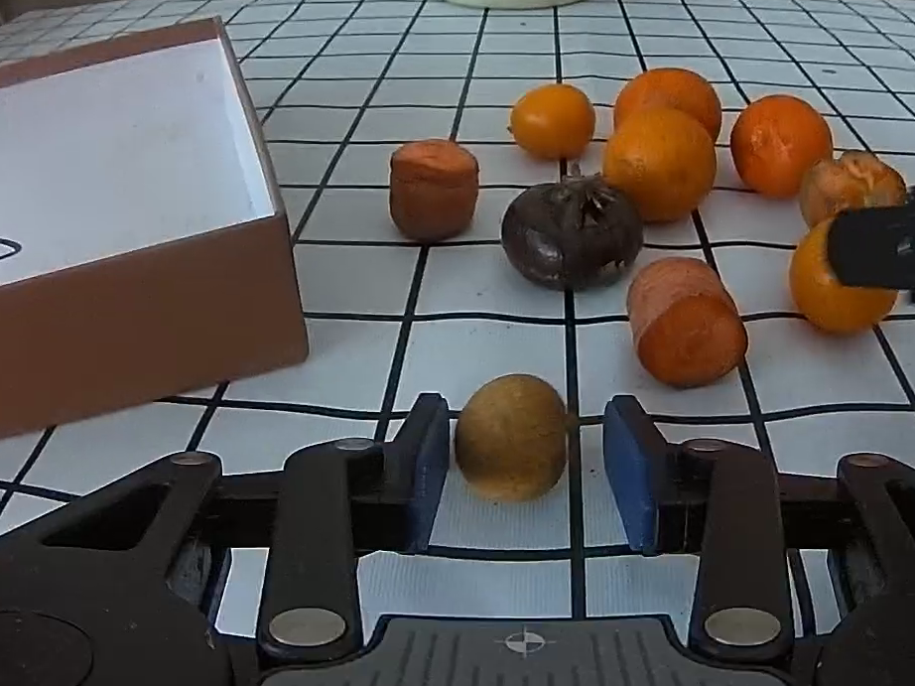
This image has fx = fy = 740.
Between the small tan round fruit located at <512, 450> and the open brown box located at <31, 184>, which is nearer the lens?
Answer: The small tan round fruit.
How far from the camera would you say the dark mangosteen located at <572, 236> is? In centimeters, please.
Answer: 21.3 cm.
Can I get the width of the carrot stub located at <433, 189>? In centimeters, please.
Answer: 2.9 cm.
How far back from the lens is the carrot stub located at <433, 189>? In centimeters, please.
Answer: 23.8 cm.
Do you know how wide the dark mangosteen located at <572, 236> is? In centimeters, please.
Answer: 4.2 cm.
